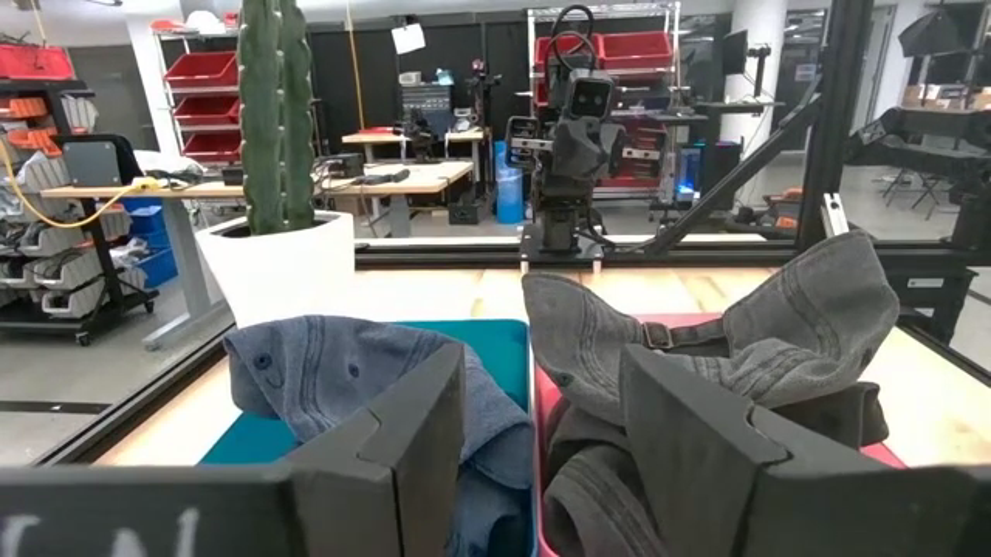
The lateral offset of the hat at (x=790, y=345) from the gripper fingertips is 5.1 inches right.
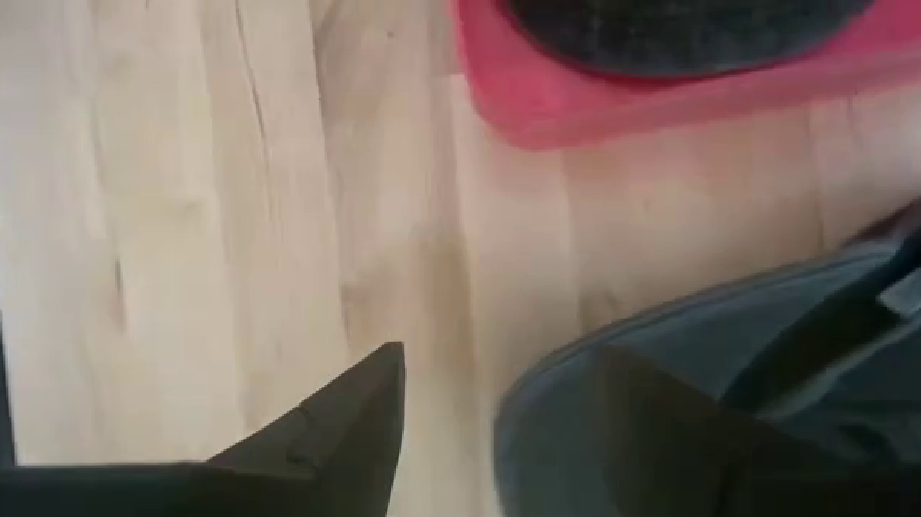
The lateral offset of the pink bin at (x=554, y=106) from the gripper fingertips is 1.1 inches right.
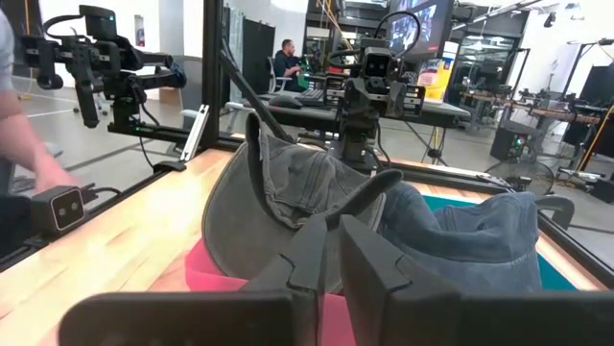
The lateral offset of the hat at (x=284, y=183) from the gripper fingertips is 1.4 inches left.
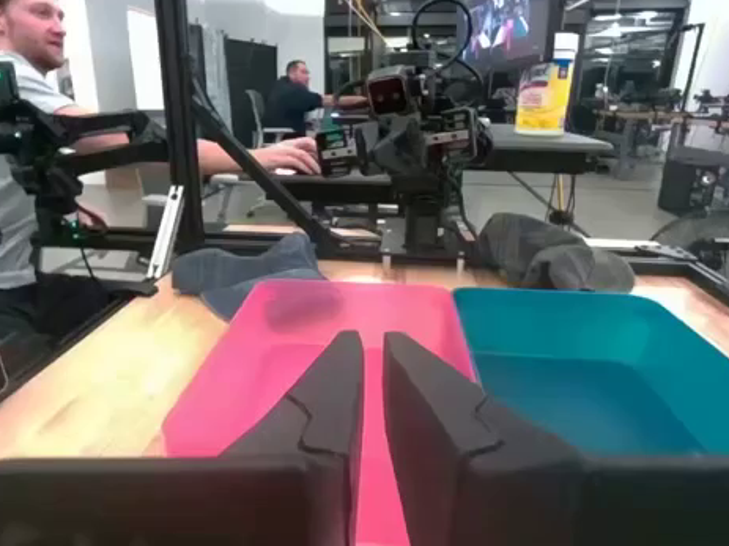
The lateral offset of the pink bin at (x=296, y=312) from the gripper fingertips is 1.7 inches left.
